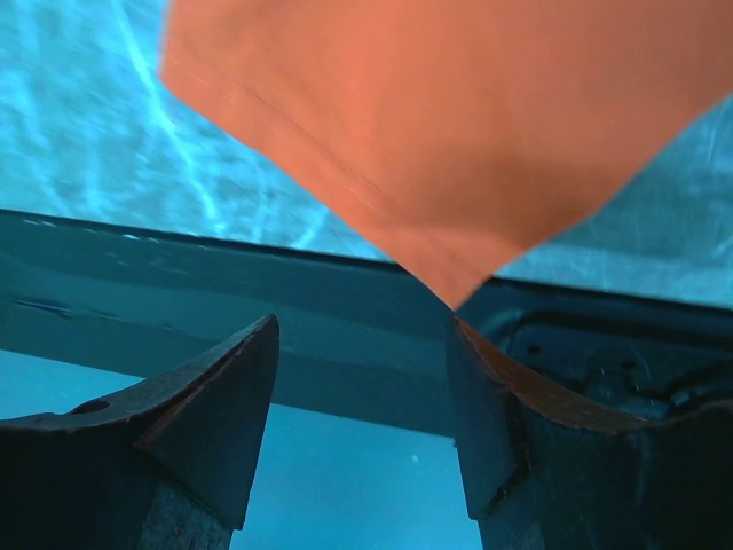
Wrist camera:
What's nearer the camera in this picture, the surface at x=118, y=183 or the surface at x=383, y=126?
Options: the surface at x=118, y=183 | the surface at x=383, y=126
the surface at x=383, y=126
which of the surface at x=278, y=34 and the surface at x=283, y=317 does the camera see from farther away
Options: the surface at x=283, y=317 | the surface at x=278, y=34
the surface at x=283, y=317
What's the front-to-back distance from the surface at x=452, y=260 to the surface at x=428, y=433, relative to the camera?
Options: 77mm | 148mm | 545mm | 283mm
77mm
From the camera, how far is the surface at x=255, y=380?
Options: 122mm | 65mm | 231mm | 437mm
122mm
Measure the surface at x=118, y=183 to the surface at x=255, y=380, straight line.
Options: 150mm | 478mm | 268mm | 84mm
150mm
